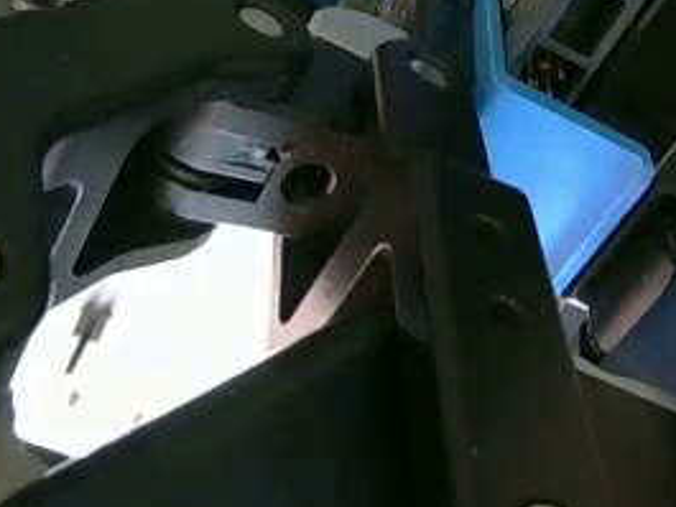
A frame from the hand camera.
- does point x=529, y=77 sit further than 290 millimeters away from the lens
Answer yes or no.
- no
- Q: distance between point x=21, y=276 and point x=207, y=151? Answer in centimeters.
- 3.8 centimeters
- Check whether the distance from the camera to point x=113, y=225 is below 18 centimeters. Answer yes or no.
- yes
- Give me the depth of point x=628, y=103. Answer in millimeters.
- 127 millimeters
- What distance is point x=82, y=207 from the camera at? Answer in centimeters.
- 9.6 centimeters
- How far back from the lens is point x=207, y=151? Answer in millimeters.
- 107 millimeters
